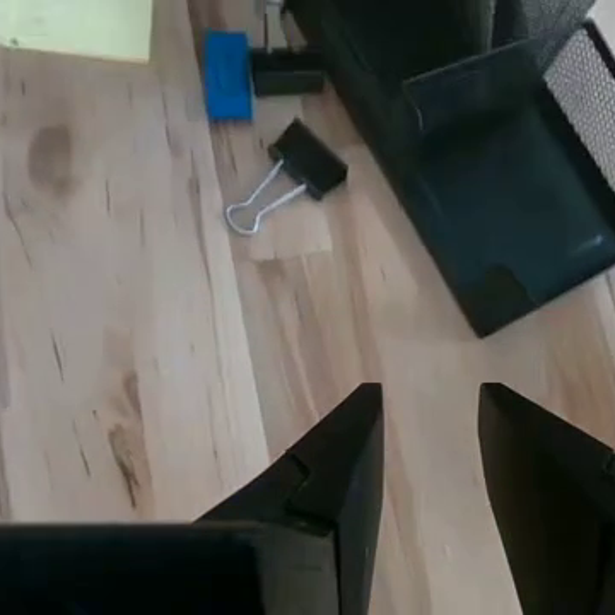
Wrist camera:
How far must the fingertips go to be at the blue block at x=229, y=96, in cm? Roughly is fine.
roughly 20 centimeters

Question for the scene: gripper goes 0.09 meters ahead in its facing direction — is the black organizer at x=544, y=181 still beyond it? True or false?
true

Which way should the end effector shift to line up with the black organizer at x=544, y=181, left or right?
right

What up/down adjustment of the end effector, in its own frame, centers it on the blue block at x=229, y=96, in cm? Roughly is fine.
6 centimeters up

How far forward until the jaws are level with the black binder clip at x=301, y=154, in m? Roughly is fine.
roughly 0.16 meters

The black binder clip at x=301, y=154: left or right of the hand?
left

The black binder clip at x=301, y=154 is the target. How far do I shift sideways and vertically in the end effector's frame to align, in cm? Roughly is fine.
5 centimeters to the left / 3 centimeters up

